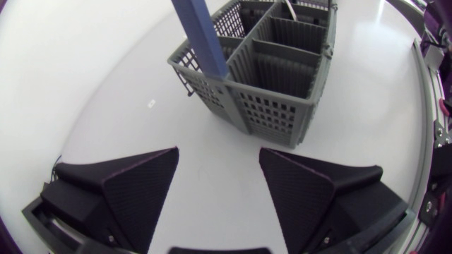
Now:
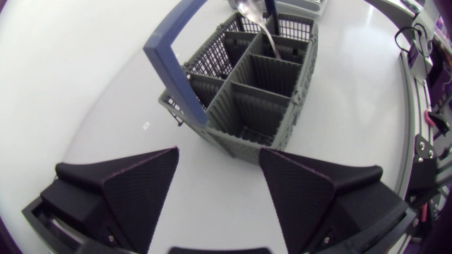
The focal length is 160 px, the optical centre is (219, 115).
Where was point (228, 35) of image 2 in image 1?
[244, 5]
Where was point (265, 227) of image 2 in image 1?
hidden
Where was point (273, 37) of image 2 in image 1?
[293, 5]
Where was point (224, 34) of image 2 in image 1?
[240, 4]
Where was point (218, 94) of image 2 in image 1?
[239, 48]
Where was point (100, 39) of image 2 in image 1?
[107, 22]
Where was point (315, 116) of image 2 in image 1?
[337, 93]
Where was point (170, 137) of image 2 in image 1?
[178, 112]
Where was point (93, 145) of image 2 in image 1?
[95, 129]
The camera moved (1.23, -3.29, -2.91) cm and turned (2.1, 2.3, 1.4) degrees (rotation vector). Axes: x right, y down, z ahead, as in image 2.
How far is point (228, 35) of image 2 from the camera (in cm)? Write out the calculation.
In image 1: (244, 5)
Lens distortion: too large to triangulate
Depth by eye ≈ 24.4 cm
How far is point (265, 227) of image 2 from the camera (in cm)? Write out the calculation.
In image 1: hidden, so can't triangulate
Depth by eye ≈ 17.7 cm
